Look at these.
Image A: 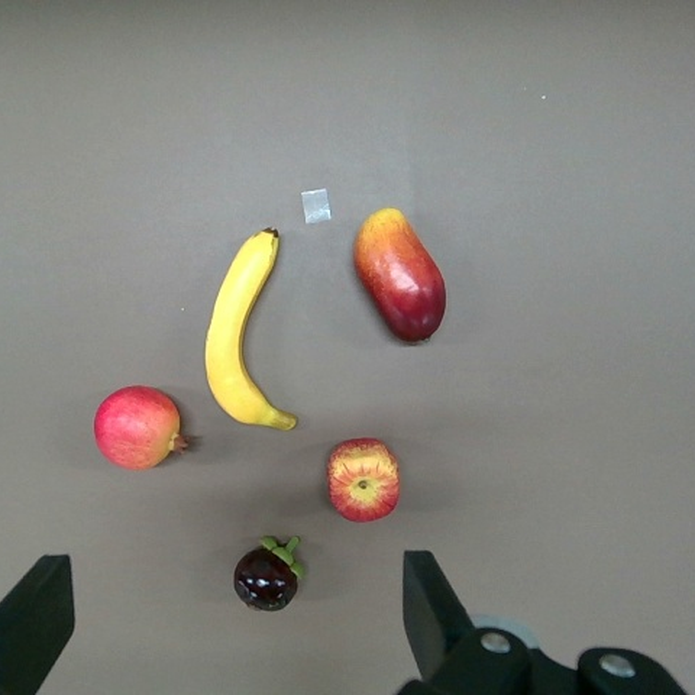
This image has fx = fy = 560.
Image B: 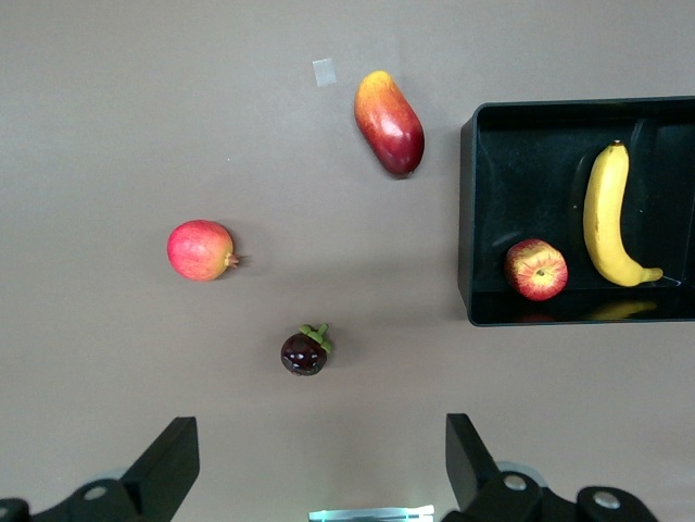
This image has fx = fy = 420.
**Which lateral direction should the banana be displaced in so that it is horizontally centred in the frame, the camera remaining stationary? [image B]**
left

